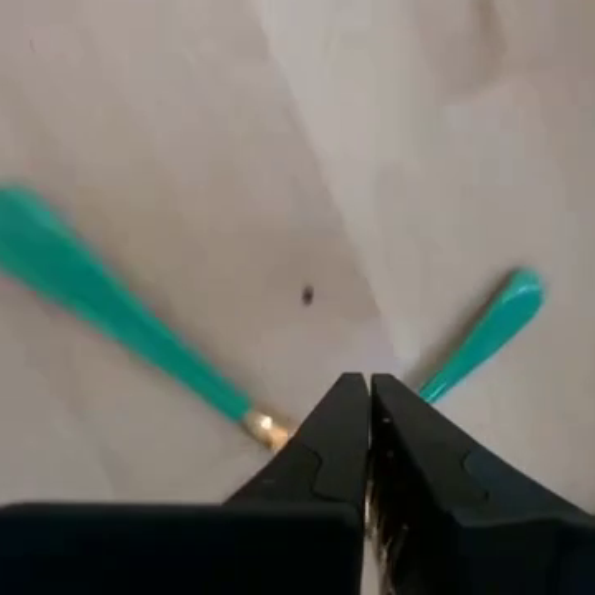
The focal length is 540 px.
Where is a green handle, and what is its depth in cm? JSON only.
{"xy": [509, 313], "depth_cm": 19.7}
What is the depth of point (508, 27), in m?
0.179
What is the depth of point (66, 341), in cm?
16.3
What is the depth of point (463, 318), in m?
0.196
